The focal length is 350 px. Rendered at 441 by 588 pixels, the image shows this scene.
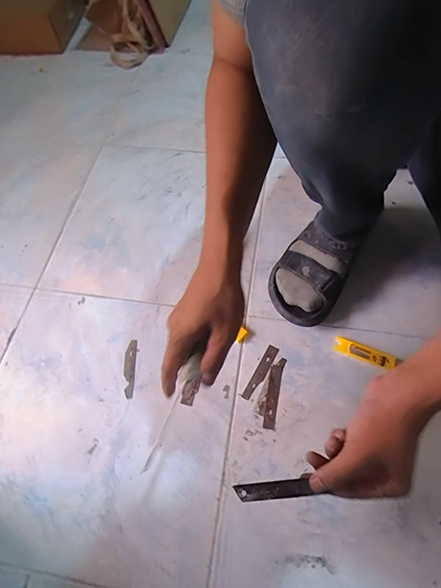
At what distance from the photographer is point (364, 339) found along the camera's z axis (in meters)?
0.56

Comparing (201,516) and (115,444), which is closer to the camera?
(201,516)

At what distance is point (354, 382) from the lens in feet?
1.75

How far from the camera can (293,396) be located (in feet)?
1.73

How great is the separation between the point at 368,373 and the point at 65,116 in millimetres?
879

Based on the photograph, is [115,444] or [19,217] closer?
[115,444]

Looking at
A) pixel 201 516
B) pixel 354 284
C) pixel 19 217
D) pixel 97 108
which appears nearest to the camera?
pixel 201 516

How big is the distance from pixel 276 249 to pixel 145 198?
0.30 meters

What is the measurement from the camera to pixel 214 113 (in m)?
0.41

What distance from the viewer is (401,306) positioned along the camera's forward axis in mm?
587

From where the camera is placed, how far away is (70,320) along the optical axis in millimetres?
606

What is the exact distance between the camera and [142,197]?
28.51 inches

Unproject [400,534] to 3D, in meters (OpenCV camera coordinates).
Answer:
(0.229, 0.306, 0.439)

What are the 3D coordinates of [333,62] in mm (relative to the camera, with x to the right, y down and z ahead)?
(64, -132, 197)

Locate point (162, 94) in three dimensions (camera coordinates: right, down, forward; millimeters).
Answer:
(-147, -508, 881)

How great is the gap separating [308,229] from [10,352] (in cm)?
54.1

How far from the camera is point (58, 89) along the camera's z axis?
34.80 inches

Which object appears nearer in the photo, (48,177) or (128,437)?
(128,437)

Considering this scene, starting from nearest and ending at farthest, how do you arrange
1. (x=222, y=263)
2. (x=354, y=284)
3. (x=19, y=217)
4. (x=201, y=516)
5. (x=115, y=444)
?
1. (x=222, y=263)
2. (x=201, y=516)
3. (x=115, y=444)
4. (x=354, y=284)
5. (x=19, y=217)

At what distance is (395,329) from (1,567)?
650mm

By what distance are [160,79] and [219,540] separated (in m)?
1.01

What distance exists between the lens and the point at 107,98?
2.857 ft

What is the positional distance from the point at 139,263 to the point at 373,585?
582mm
